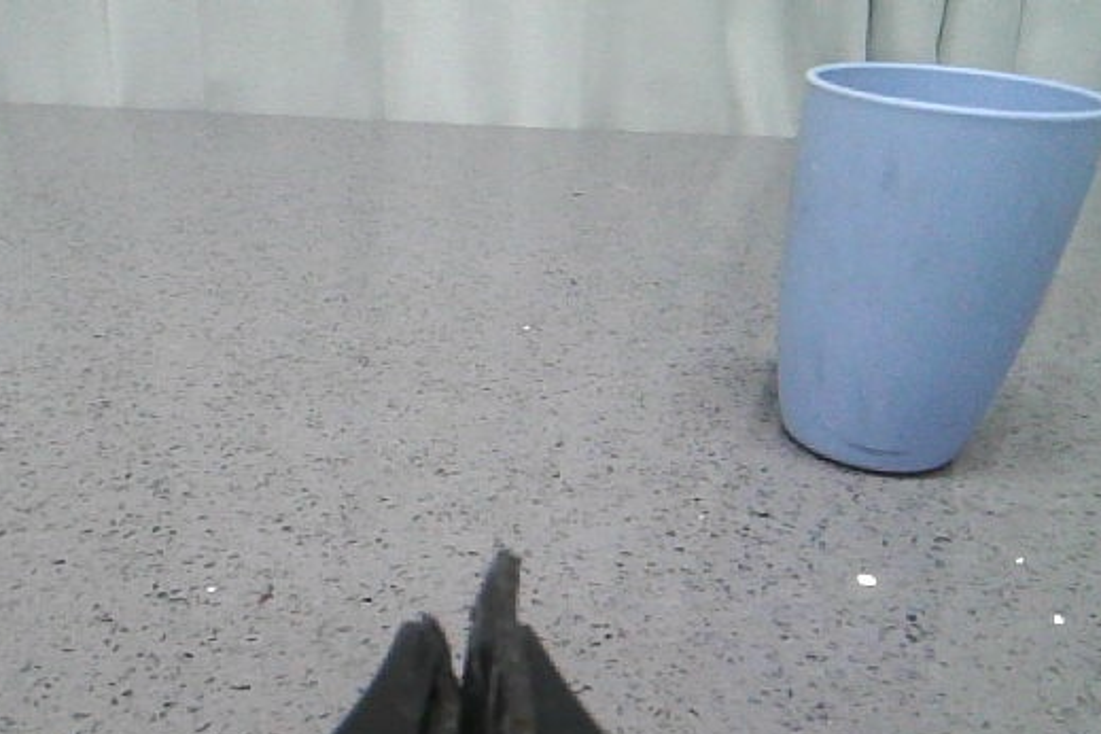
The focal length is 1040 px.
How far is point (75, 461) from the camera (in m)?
0.295
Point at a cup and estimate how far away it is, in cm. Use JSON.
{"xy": [945, 179], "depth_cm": 25.6}
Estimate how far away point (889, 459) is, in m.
0.307
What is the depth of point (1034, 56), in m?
0.743
